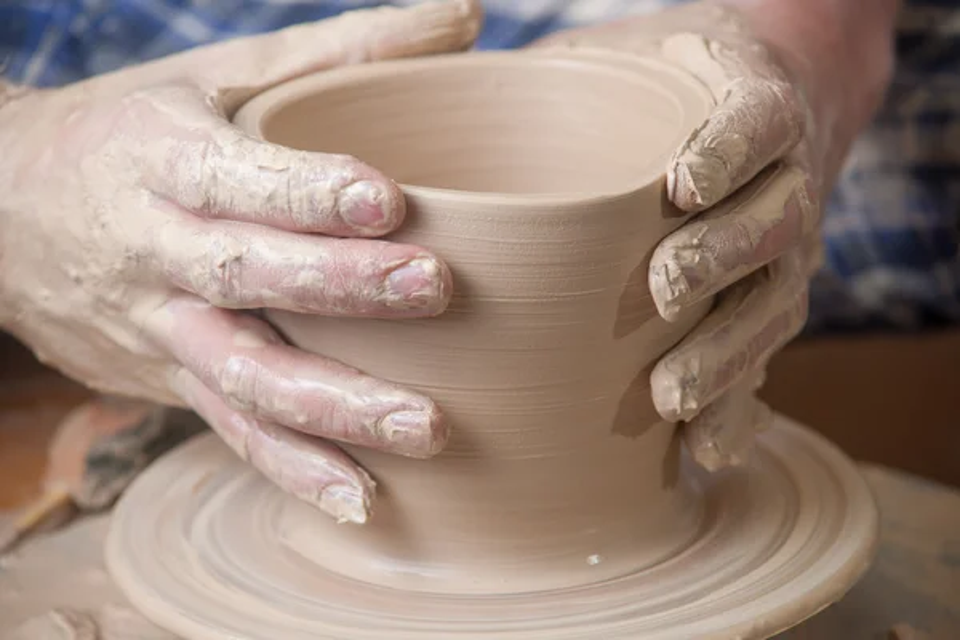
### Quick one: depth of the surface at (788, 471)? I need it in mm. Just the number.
544

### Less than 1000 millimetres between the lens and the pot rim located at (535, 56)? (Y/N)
Y

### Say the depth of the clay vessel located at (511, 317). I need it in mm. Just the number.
449

